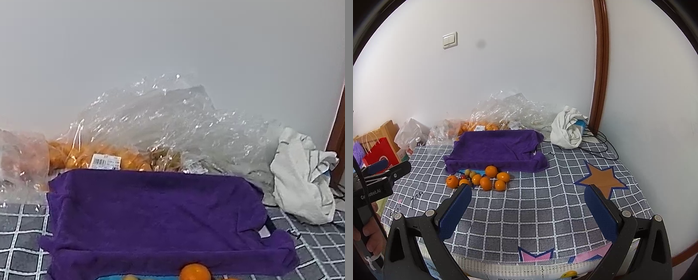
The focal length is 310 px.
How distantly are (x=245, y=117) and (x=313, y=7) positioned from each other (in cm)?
35.3

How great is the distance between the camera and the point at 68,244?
347 mm

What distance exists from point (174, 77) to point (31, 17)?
32.5 centimetres

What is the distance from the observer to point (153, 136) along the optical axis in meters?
0.647

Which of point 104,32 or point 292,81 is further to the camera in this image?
point 292,81

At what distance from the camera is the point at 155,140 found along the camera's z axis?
0.648 m

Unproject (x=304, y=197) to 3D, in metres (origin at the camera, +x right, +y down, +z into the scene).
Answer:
(0.250, 0.095, 0.536)

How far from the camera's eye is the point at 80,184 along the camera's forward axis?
49.8 centimetres

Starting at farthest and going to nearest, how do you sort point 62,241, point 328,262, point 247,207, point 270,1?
point 270,1
point 247,207
point 328,262
point 62,241

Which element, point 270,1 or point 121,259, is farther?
point 270,1

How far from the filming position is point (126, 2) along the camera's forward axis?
0.576m

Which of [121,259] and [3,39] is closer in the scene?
[121,259]

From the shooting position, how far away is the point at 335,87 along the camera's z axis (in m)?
0.767

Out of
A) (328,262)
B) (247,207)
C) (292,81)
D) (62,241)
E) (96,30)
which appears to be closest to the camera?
(62,241)

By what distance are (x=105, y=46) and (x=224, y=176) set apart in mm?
350

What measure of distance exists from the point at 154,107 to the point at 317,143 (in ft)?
1.609

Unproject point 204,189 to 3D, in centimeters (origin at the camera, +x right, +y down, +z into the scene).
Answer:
(6.0, 9.2, 56.4)

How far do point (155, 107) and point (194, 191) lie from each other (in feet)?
0.658

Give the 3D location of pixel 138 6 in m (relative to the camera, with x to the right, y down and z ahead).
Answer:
(-0.059, -0.276, 0.587)

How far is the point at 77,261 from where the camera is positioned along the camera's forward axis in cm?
32.9

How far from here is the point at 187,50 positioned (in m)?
0.647

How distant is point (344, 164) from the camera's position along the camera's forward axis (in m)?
0.802

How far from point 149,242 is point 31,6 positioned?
0.499 meters
